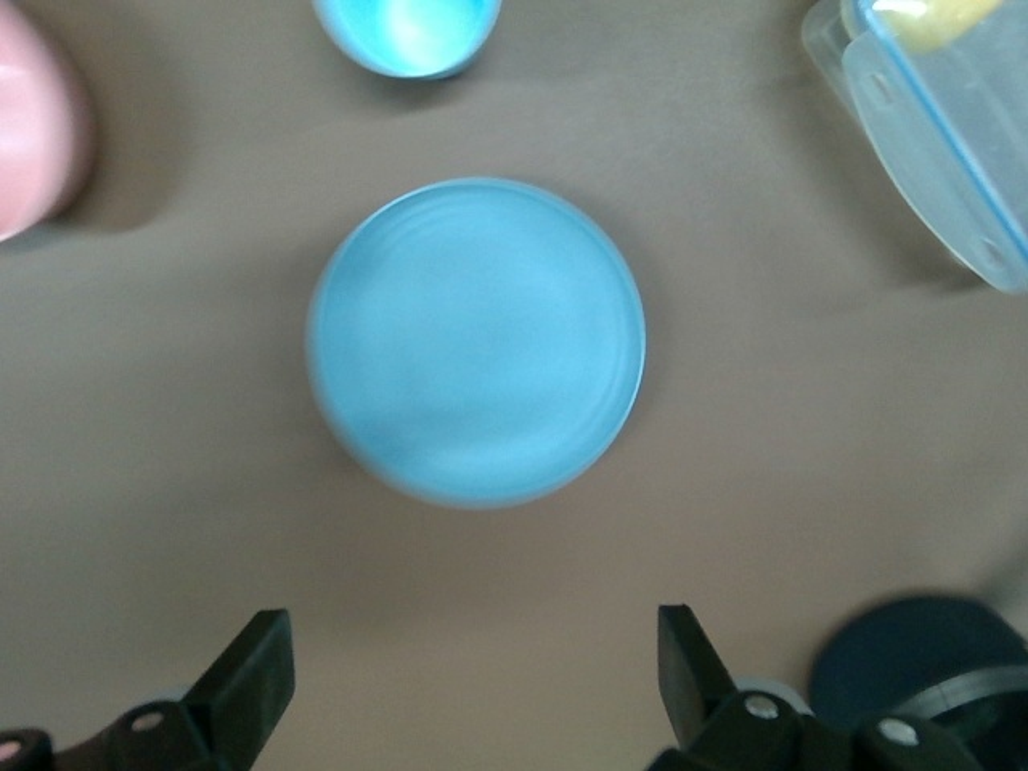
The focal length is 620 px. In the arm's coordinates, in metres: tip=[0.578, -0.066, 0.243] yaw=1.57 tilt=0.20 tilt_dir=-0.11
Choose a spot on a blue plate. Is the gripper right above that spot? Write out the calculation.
Blue plate: at (476, 333)
Going straight down, the gripper lands at: (504, 366)
Gap right in the picture ≈ -0.017 m
Gap up in the picture ≈ 0.021 m
Picture right, in the arm's axes = (cos(yaw), sin(yaw)) = (cos(1.57), sin(1.57)) = (0.001, 1.000)
Picture up, in the arm's axes = (-sin(yaw), cos(yaw)) = (-1.000, 0.001)
Move = gap right * picture right + gap up * picture up = -0.017 * (0.001, 1.000) + 0.021 * (-1.000, 0.001) = (-0.021, -0.017) m
Target = tip + move = (0.578, -0.066) + (-0.021, -0.017) = (0.557, -0.083) m
Length of the move = sqrt((-0.021)^2 + (-0.017)^2) = 0.027 m
Lined up (within 0.02 m)? 0.027 >= 0.02, so no
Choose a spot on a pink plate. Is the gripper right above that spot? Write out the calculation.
Pink plate: at (44, 108)
Going straight down, the gripper lands at: (504, 366)
Gap right in the picture ≈ -0.250 m
Gap up in the picture ≈ 0.152 m
Picture right, in the arm's axes = (cos(yaw), sin(yaw)) = (cos(1.57), sin(1.57)) = (0.001, 1.000)
Picture up, in the arm's axes = (-sin(yaw), cos(yaw)) = (-1.000, 0.001)
Move = gap right * picture right + gap up * picture up = -0.250 * (0.001, 1.000) + 0.152 * (-1.000, 0.001) = (-0.152, -0.250) m
Target = tip + move = (0.578, -0.066) + (-0.152, -0.250) = (0.426, -0.316) m
Length of the move = sqrt((-0.152)^2 + (-0.250)^2) = 0.293 m
Lined up (within 0.02 m)? 0.293 >= 0.02, so no
